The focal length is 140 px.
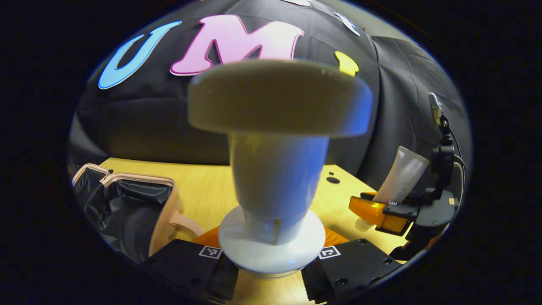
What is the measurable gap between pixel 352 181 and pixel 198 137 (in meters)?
0.603

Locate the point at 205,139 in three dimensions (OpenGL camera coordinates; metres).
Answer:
(-0.216, 0.057, -0.391)

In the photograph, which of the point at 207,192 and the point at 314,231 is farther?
the point at 207,192

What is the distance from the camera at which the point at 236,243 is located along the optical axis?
6.5 cm

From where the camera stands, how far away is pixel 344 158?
64.4cm

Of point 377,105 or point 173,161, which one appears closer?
point 173,161

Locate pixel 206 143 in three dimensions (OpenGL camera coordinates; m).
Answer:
(-0.215, 0.043, -0.402)

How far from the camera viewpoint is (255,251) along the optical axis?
0.060 metres

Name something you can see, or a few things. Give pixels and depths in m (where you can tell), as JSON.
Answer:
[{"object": "white pump bottle", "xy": [277, 169], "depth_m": 0.043}, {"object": "tabletop", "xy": [203, 190], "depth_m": 0.324}, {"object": "suitcase", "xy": [127, 207]}]

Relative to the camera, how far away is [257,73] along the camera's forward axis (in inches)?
1.19

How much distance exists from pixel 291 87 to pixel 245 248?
90mm

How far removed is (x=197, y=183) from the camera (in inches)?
13.57

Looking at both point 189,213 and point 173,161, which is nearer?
point 189,213

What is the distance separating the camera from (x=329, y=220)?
0.282m

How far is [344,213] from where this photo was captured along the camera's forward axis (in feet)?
1.008

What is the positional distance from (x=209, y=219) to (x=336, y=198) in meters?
0.359

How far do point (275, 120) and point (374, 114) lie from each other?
830mm

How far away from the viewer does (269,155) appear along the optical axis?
0.041 metres
